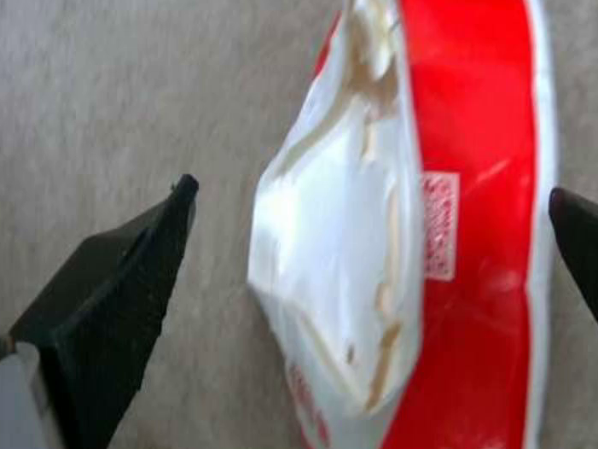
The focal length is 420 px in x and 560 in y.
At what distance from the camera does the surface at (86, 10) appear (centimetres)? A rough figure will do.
20 centimetres
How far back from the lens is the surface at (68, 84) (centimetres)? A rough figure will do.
20 centimetres
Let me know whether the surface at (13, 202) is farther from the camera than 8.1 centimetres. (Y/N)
Y
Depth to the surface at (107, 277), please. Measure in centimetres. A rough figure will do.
9 centimetres
